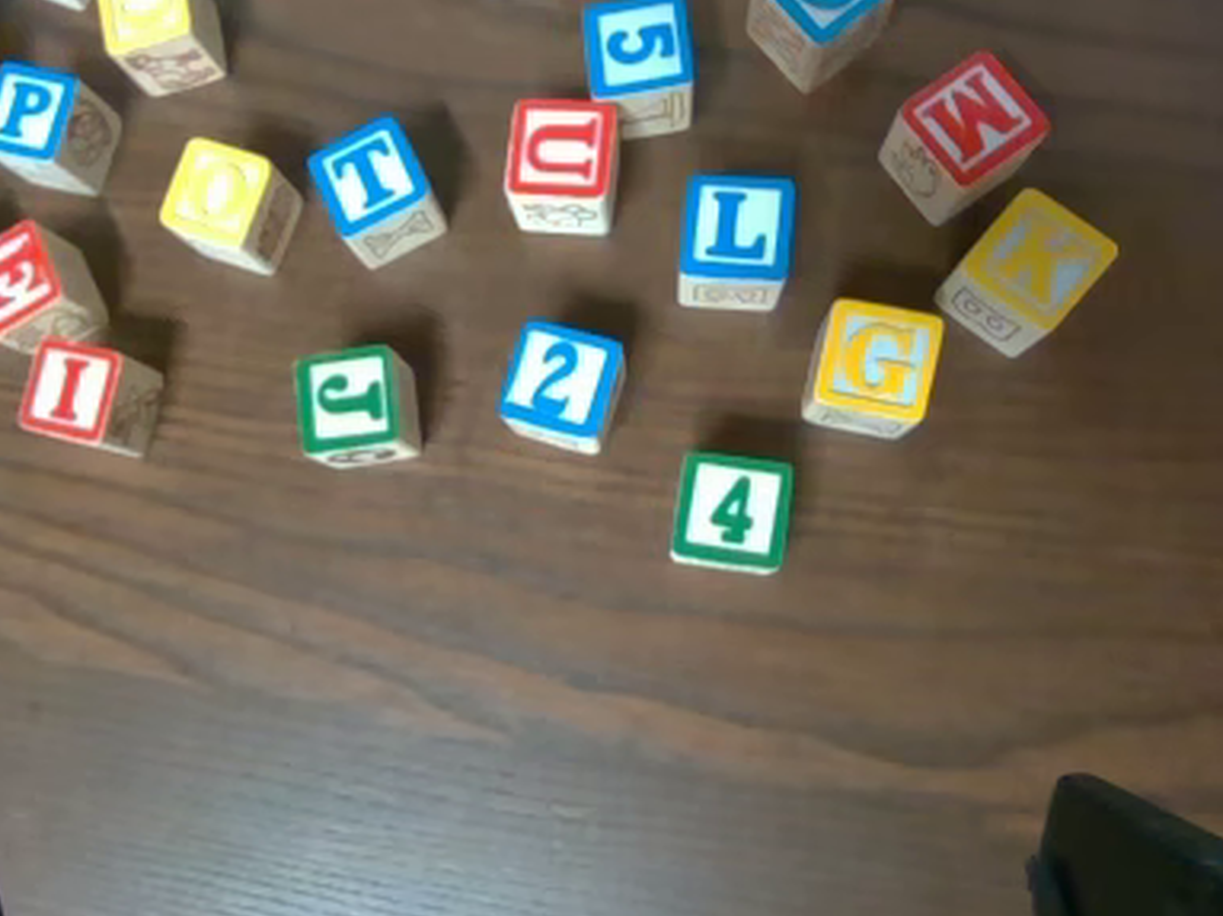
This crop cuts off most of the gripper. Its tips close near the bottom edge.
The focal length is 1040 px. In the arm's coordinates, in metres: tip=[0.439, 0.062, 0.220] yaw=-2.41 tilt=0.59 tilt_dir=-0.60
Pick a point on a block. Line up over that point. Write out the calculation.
Block: at (965, 135)
Where the gripper would land: (605, 737)
Error right in the picture ≈ 0.104 m
Error up in the picture ≈ 0.168 m
Picture right, in the arm's axes = (cos(yaw), sin(yaw)) = (cos(-2.41), sin(-2.41)) = (-0.744, -0.668)
Picture up, in the arm's axes = (-sin(yaw), cos(yaw)) = (0.668, -0.744)
Move = error right * picture right + error up * picture up = 0.104 * (-0.744, -0.668) + 0.168 * (0.668, -0.744) = (0.035, -0.194) m
Target = tip + move = (0.439, 0.062) + (0.035, -0.194) = (0.474, -0.132) m
Length of the move = sqrt(0.035^2 + (-0.194)^2) = 0.197 m
Lined up to begin with (within 0.02 m)? 0.197 >= 0.02, so no
